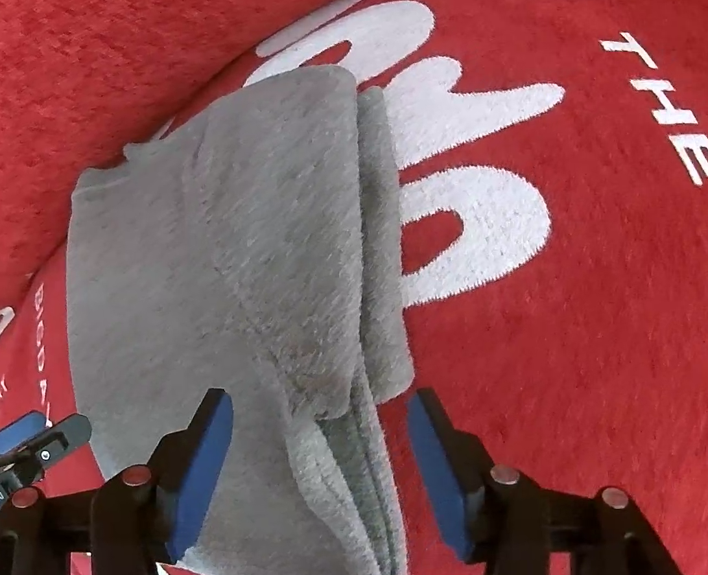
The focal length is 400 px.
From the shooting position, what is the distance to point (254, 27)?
221 millimetres

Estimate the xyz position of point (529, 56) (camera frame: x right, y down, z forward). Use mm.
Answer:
(95, -122, 173)

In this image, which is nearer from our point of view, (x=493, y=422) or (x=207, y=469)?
(x=207, y=469)

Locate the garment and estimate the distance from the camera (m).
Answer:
(237, 277), 0.176 m

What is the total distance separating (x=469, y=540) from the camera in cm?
6.7

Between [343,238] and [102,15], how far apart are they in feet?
0.63

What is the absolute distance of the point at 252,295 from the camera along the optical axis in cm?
17.0

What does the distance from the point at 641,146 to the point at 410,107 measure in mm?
121

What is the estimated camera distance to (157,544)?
58mm

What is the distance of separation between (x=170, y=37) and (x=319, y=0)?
10.1 cm

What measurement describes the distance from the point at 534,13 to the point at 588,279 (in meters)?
0.15

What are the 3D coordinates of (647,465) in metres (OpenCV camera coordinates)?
(0.126, 0.073, 0.123)

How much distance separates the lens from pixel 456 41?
19.1cm

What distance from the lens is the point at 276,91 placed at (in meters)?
0.19

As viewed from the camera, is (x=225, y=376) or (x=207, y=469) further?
(x=225, y=376)

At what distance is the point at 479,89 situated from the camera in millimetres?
182

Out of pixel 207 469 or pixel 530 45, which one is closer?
pixel 207 469

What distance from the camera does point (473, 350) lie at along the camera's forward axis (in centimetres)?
16.6
